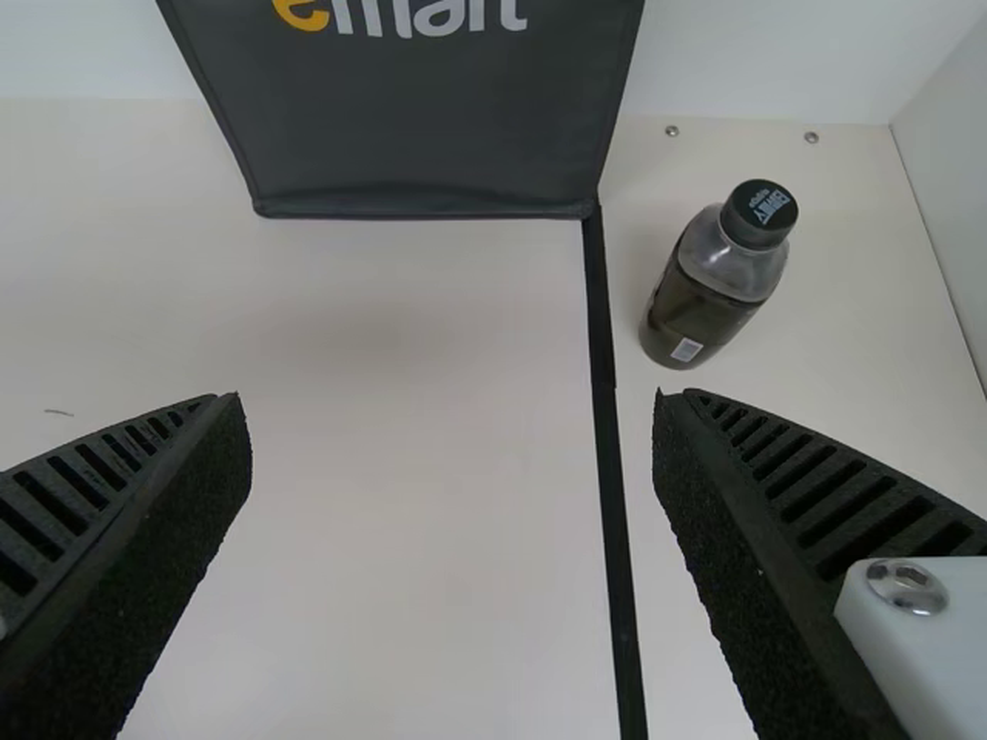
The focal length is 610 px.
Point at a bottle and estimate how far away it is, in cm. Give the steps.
Location: (728, 261)
Edge pixels: (673, 251), (767, 298)
Span in pixels = √((767 − 673)² + (298 − 251)²) = 105 px
Physical span ≈ 6.4 cm
Distance = focal length × physical span / span in pixels = 610 × 6.4 / 105 = 37.2 cm
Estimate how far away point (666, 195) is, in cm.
55.3
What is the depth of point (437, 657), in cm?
38.5
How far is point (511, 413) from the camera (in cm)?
45.7
